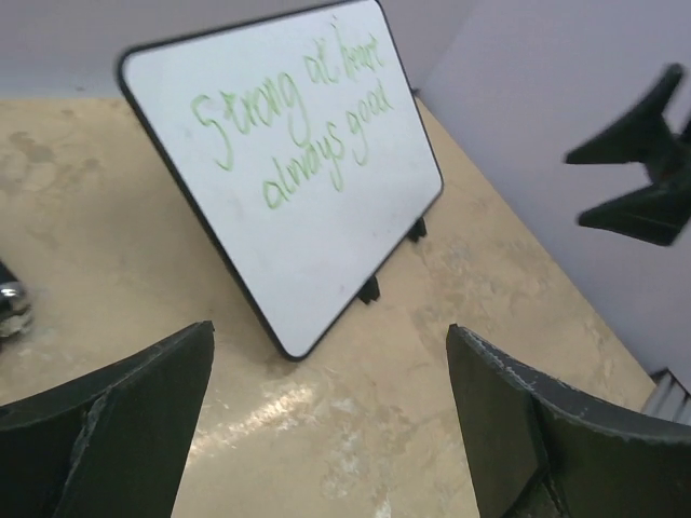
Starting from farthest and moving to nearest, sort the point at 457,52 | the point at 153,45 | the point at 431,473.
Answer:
the point at 457,52
the point at 431,473
the point at 153,45

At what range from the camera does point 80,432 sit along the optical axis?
7.4cm

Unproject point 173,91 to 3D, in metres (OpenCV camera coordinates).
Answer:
(-0.140, -0.134, 0.326)

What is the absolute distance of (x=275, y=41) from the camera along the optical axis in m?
0.42

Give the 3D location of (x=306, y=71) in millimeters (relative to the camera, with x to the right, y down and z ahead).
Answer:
(-50, -204, 448)

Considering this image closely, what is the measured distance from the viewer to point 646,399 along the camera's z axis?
2.171 ft

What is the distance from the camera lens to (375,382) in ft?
1.51

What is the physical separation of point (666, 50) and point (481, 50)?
316mm

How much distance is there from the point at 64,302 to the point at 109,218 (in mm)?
102

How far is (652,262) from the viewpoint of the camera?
0.69 m

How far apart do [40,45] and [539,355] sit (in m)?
0.73

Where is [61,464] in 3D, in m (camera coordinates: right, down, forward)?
(-0.048, 0.033, 0.069)

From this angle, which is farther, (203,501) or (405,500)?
(405,500)

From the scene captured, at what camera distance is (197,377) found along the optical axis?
0.13 metres

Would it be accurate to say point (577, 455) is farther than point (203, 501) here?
No

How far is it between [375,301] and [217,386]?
8.53 inches

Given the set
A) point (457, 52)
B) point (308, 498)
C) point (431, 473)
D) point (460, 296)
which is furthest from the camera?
point (457, 52)

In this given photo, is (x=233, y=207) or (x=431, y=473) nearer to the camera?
(x=233, y=207)

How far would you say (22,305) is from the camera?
1.003 feet

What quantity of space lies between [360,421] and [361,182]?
0.27 m

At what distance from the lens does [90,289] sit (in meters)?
0.38

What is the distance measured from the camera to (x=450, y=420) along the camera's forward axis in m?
0.48

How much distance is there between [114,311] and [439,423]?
352 millimetres
